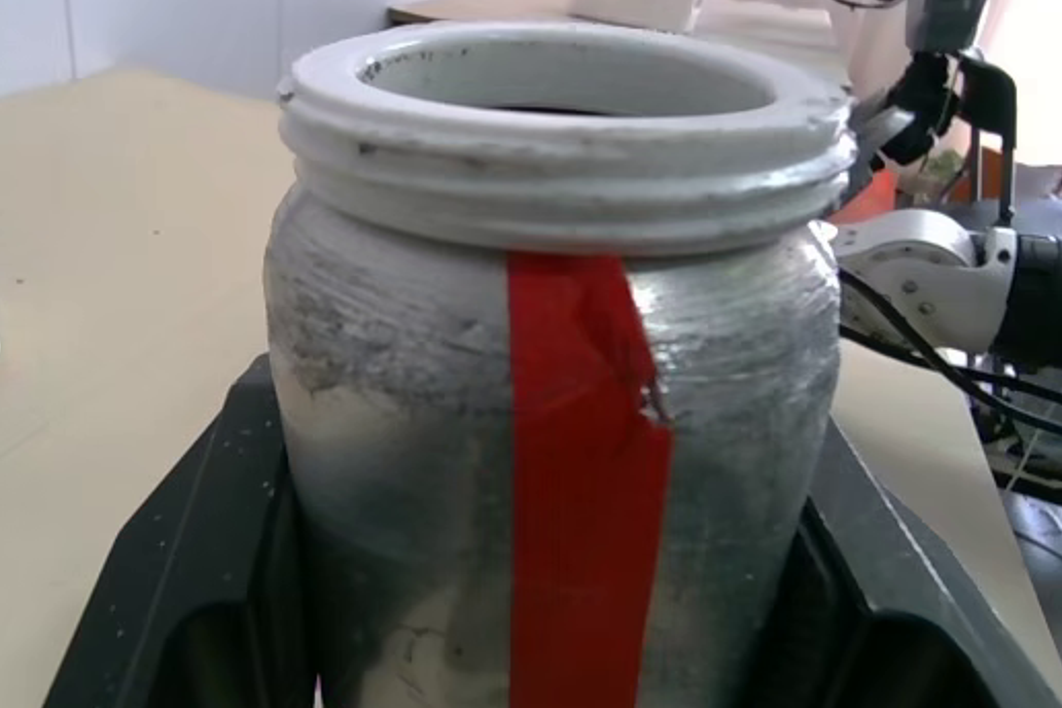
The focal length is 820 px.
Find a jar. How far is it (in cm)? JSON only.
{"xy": [466, 149], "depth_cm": 5.3}
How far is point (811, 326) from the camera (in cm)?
6.0
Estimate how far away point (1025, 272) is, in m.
0.33
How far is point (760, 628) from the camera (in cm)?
6.4
